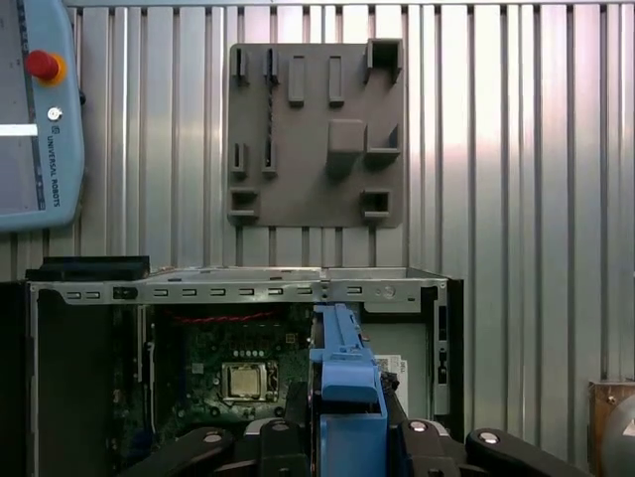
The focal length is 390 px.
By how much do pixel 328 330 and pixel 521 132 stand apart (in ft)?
1.318

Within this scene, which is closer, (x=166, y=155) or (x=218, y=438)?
(x=218, y=438)

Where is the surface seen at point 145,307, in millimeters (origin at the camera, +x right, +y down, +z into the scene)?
(-197, 74, 446)

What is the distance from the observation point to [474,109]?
0.468 meters

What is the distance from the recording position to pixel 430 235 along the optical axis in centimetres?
46.7

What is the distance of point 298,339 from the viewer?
45.5 centimetres

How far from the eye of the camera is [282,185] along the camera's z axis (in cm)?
46.2

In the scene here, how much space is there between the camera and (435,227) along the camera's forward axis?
469mm

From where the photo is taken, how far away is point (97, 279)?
31.6 centimetres

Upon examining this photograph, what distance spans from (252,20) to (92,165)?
10.31 inches

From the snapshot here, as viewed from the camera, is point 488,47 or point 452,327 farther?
point 488,47

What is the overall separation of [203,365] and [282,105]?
1.039ft

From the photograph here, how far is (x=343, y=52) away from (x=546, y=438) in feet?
1.700

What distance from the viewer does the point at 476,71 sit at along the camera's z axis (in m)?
0.468

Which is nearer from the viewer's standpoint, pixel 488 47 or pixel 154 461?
pixel 154 461

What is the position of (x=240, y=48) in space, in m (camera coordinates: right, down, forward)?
(-0.088, -0.221, 0.443)

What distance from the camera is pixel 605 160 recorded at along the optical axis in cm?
46.4

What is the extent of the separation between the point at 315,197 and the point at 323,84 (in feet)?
0.432

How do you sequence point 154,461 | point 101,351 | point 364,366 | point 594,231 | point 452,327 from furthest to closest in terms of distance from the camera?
point 594,231 → point 101,351 → point 452,327 → point 364,366 → point 154,461

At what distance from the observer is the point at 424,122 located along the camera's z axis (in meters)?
0.469

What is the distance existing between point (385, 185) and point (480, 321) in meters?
0.198

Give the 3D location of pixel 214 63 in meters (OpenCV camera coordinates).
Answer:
(-0.125, -0.217, 0.472)

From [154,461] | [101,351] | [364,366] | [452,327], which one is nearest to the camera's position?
[154,461]
